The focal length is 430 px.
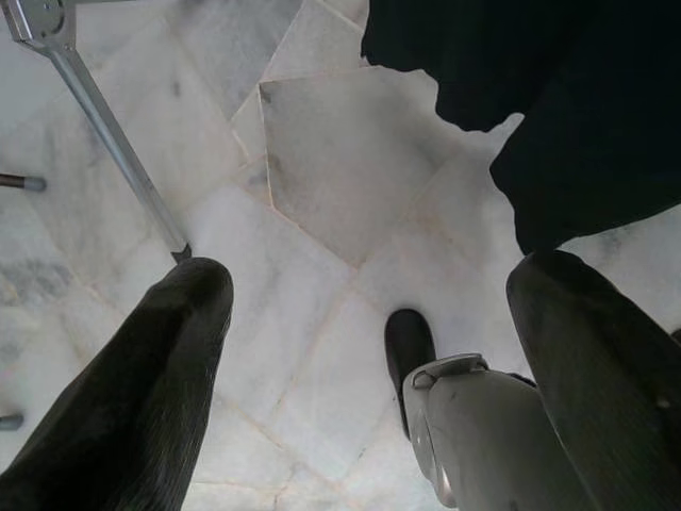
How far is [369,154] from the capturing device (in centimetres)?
64.3

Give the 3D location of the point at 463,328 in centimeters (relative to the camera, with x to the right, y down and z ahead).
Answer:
(17.1, 10.1, 61.4)

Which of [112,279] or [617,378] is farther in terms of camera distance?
[112,279]

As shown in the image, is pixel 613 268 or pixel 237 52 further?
pixel 237 52

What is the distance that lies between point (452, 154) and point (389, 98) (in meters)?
0.128

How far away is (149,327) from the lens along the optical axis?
0.066 metres

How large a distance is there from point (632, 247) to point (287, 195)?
1.640 ft

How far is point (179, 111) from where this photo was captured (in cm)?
68.1

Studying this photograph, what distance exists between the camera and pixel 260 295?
65.0cm

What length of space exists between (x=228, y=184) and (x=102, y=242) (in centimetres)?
22.8

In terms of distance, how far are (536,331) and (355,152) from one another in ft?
1.918

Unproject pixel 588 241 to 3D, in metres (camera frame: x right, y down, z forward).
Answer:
(0.345, -0.025, 0.601)

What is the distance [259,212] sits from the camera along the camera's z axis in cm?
65.6

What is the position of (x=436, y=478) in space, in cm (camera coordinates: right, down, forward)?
(6.5, 15.6, 30.2)

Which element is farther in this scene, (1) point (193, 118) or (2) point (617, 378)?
(1) point (193, 118)

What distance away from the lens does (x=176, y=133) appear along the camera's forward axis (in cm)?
67.9

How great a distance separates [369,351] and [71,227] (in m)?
0.523

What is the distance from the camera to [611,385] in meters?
0.065

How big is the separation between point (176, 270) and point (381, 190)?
1.857 ft

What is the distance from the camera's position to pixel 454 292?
61.8cm

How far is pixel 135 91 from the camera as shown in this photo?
2.270 ft

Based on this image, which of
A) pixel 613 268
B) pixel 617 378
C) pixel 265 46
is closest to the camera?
pixel 617 378

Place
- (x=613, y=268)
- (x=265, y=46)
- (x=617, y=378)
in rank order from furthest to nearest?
(x=265, y=46)
(x=613, y=268)
(x=617, y=378)
